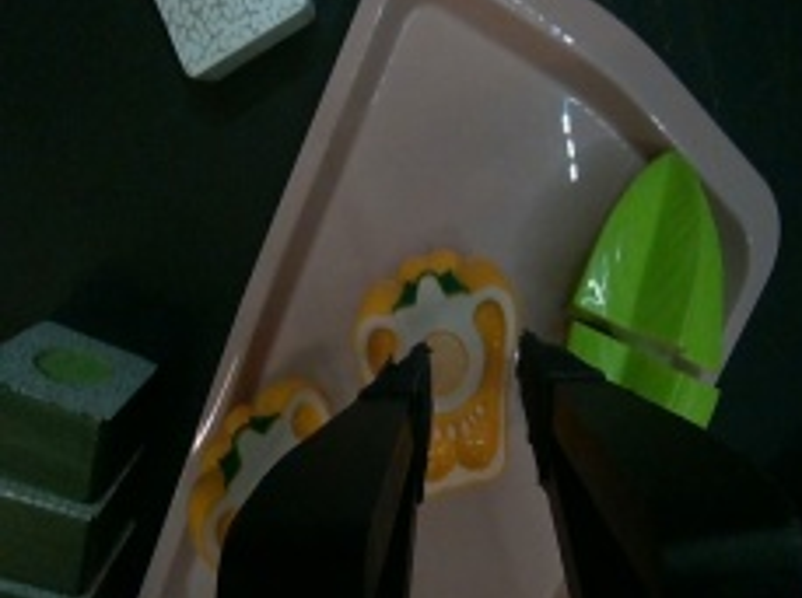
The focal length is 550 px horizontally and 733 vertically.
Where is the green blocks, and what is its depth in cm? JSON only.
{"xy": [71, 452], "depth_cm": 15.1}
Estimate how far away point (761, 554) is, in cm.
7.1
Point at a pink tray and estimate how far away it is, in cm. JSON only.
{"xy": [488, 138], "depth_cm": 18.3}
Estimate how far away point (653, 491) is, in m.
0.08
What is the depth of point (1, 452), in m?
0.15
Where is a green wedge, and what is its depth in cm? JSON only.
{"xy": [656, 292], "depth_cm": 16.2}
